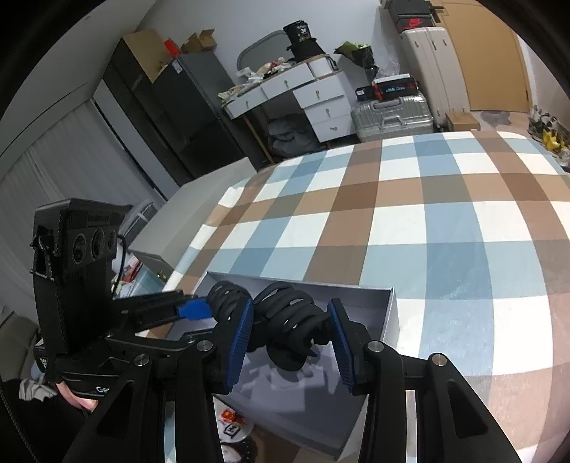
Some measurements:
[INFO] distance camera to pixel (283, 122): 169cm
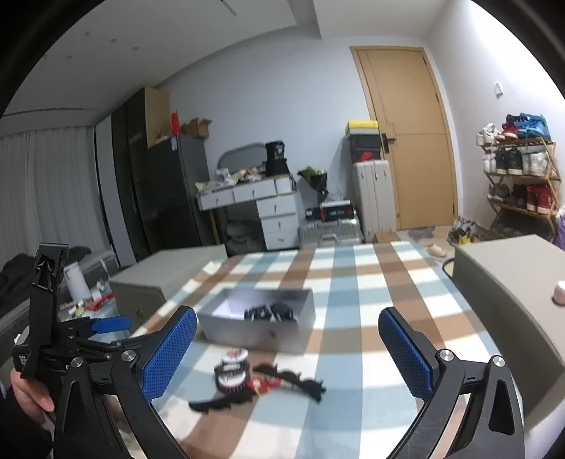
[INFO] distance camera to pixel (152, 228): 226cm
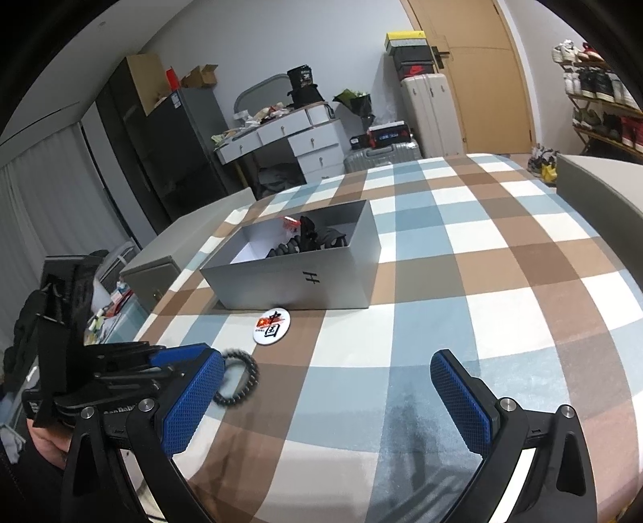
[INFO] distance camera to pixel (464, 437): 7cm
